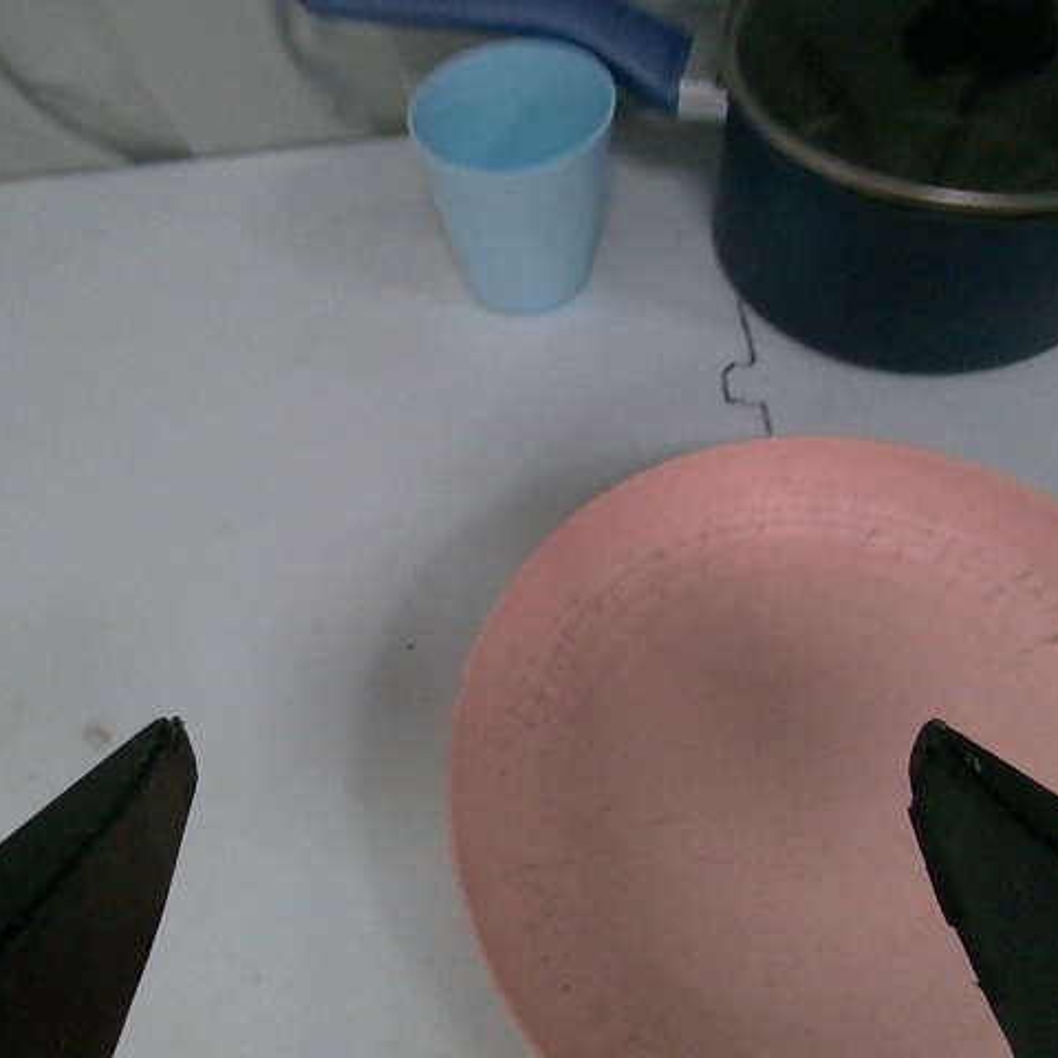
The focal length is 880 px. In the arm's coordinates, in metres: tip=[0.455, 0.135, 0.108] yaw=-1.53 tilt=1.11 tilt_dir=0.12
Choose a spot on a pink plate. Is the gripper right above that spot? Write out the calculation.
Pink plate: at (708, 673)
Spot straight below the gripper: (569, 956)
Gap right in the image ≈ 0.051 m
Gap up in the image ≈ 0.086 m
Image right, in the arm's axes = (cos(yaw), sin(yaw)) = (cos(-1.53), sin(-1.53)) = (0.041, -0.999)
Image up, in the arm's axes = (-sin(yaw), cos(yaw)) = (0.999, 0.041)
Move = gap right × image right + gap up × image up = 0.051 × (0.041, -0.999) + 0.086 × (0.999, 0.041) = (0.088, -0.047) m
Target = tip + move = (0.455, 0.135) + (0.088, -0.047) = (0.543, 0.088) m
Distance to move = √(0.088² + (-0.047)²) = 0.100 m
Lined up (within 0.02 m)? 0.100 ≥ 0.02, so no
